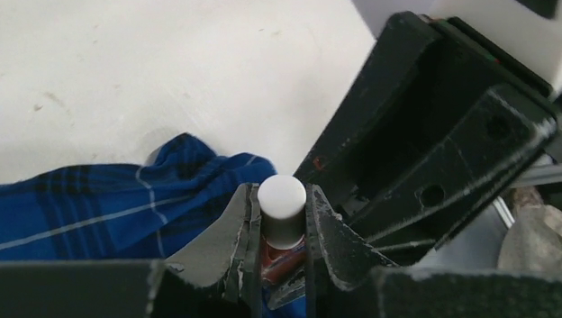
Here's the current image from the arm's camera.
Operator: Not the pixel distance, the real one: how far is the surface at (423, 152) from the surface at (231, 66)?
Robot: 0.340 m
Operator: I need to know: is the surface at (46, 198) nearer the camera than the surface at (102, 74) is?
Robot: yes
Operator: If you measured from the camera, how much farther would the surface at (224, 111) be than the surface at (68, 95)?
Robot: 0.098 m
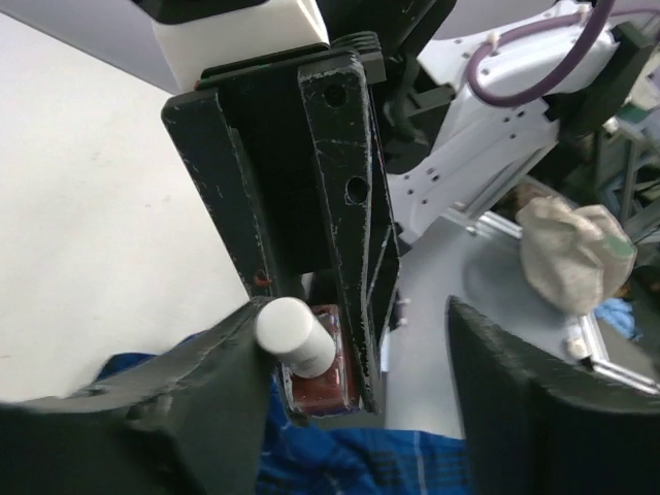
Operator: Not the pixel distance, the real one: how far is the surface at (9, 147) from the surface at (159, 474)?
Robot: 0.562 m
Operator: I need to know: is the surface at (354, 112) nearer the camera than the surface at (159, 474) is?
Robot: no
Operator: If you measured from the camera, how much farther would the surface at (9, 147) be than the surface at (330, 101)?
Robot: 0.355 m
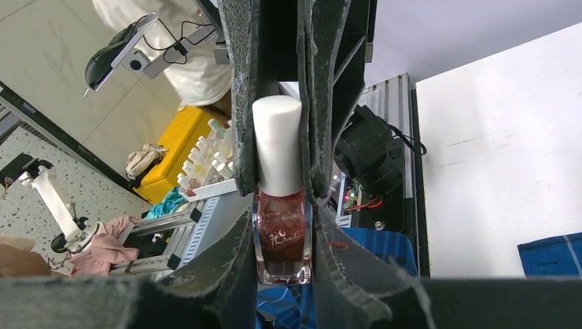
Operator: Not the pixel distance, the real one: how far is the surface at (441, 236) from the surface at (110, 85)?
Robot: 2.603 m
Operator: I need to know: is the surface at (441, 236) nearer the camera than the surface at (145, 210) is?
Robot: yes
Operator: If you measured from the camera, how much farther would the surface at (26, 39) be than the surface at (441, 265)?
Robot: 1.650 m
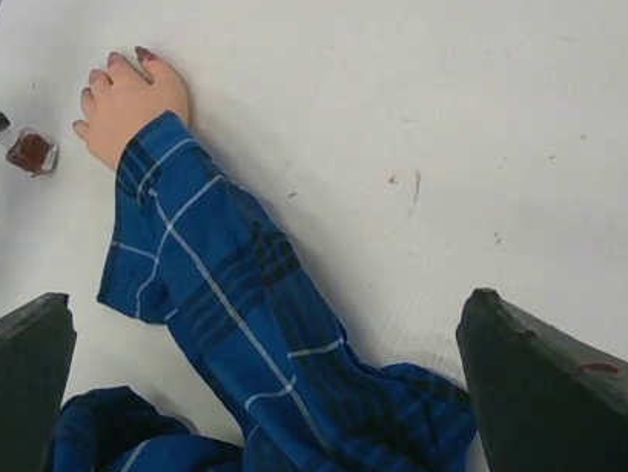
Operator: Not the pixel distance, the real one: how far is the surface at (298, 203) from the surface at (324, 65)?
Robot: 0.095 m
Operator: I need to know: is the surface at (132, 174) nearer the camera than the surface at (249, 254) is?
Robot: no
